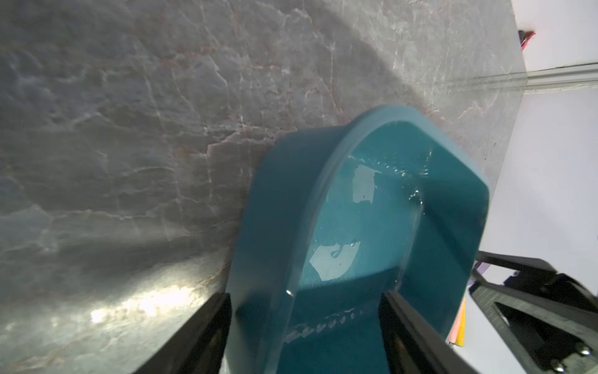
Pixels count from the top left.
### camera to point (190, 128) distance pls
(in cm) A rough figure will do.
About 10 centimetres.

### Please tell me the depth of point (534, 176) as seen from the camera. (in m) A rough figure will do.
About 0.50 metres.

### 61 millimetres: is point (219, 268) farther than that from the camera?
Yep.

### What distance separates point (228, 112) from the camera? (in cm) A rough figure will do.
About 10 centimetres.

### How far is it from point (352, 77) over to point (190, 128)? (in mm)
About 113 millimetres.

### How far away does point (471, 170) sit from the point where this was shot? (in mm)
About 165 millimetres.

